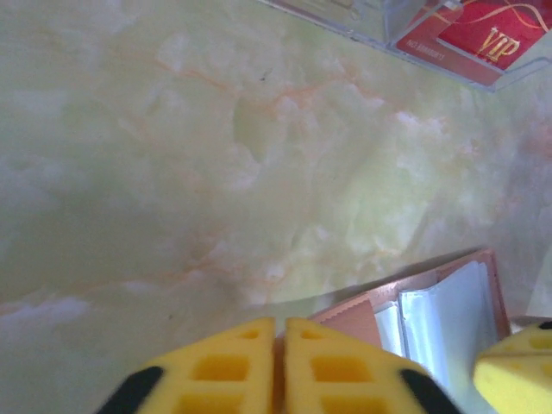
| the spot at (172, 144) depth from viewpoint | 10 cm. |
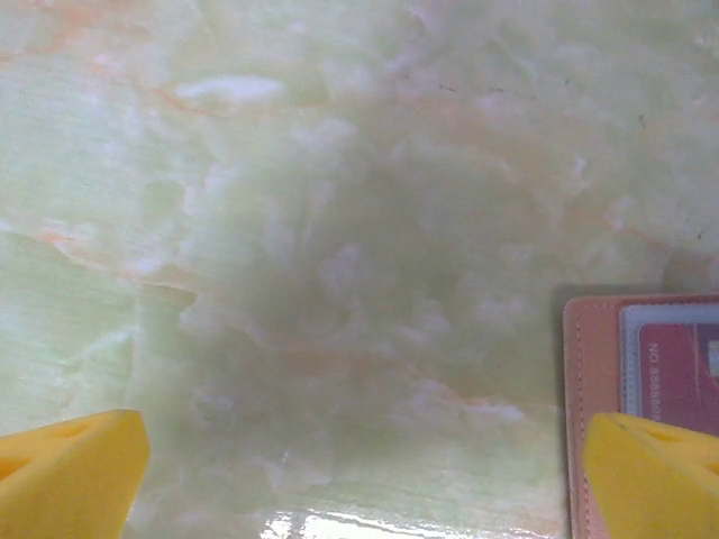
| the spot at (347, 62) depth from viewpoint | 14 cm. |
